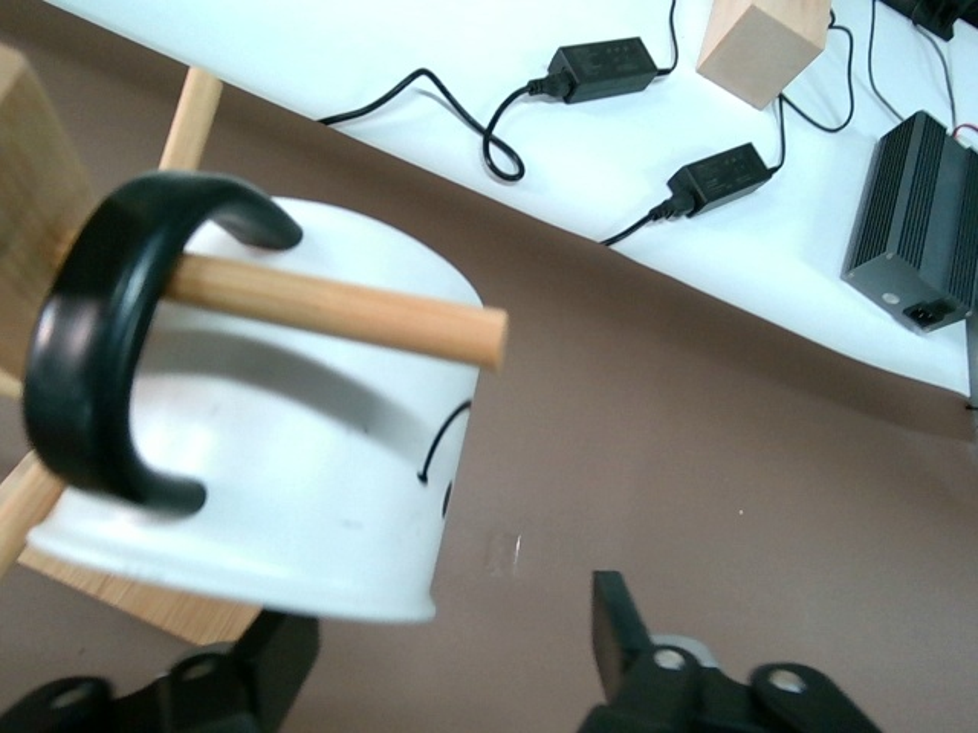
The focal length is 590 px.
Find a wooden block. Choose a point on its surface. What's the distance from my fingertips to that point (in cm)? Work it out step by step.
Where the fingertips would meet: at (456, 596), depth ~ 16.4 cm
Wooden block: at (761, 46), depth ~ 64.0 cm
Forward = object depth - fingertip depth = 64.0 - 16.4 = 47.6 cm
Right of the fingertips ~ 30.3 cm
Down from the fingertips ~ -41.9 cm
Straight-line distance = sqrt(forward**2 + right**2 + down**2) = sqrt(47.6**2 + 30.3**2 + (-41.9)**2) = 70.3 cm
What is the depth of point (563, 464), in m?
0.457
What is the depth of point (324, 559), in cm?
11.8
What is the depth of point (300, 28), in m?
0.522
